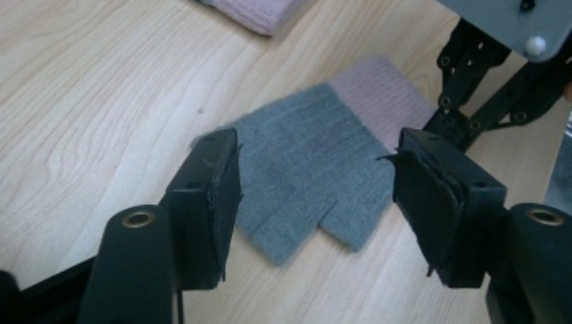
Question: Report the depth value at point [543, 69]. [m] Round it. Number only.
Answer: 0.16

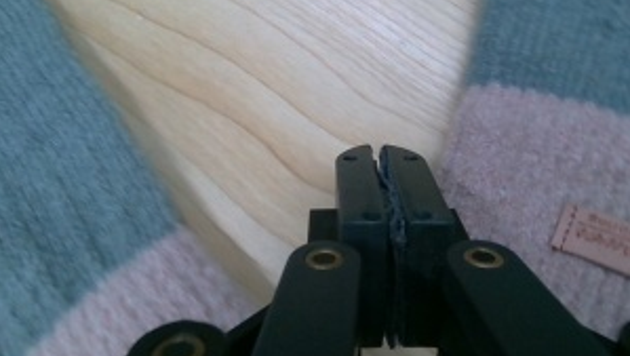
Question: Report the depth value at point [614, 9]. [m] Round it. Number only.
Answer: 0.11

